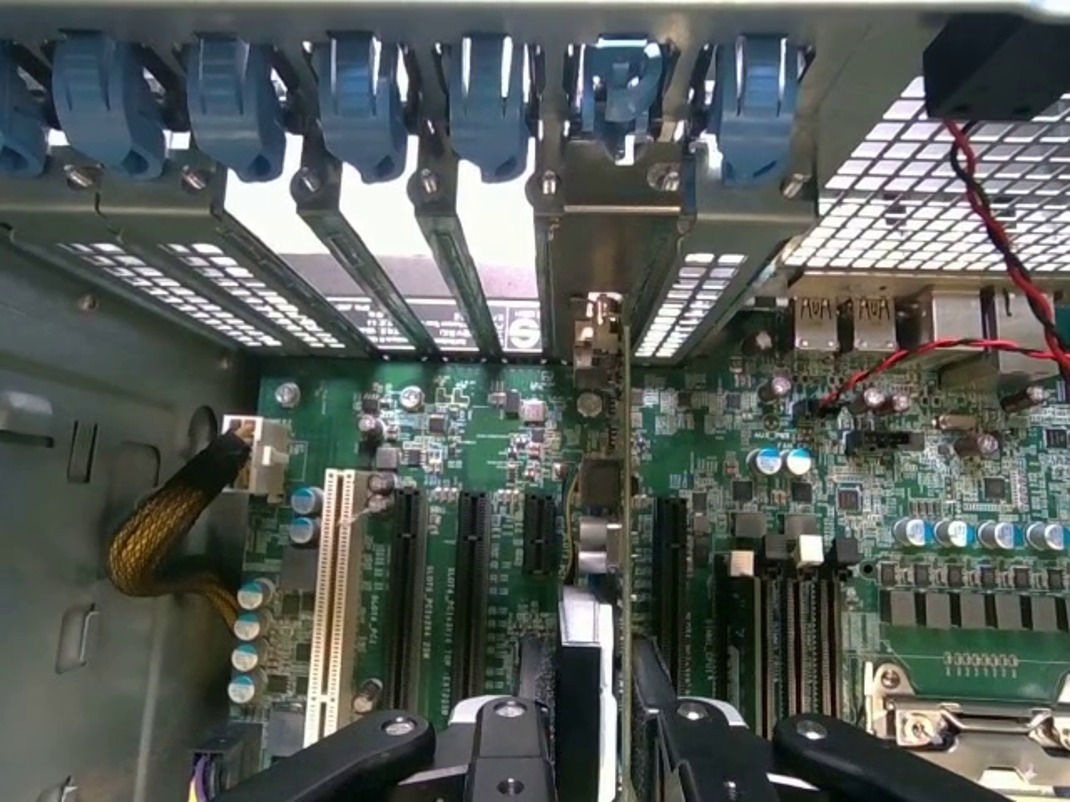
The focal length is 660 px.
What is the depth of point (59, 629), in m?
0.145
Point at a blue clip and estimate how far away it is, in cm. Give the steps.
Position in the image: (106, 104)
Edge pixels: (62, 125), (150, 92)
Span in the image = √((150 − 62)² + (125 − 92)²) = 94 px
Actual span ≈ 1.4 cm
Depth = focal length × actual span / span in the image = 660 × 1.4 / 94 = 9.8 cm
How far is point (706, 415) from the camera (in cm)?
21.5
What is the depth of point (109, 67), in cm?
9.9
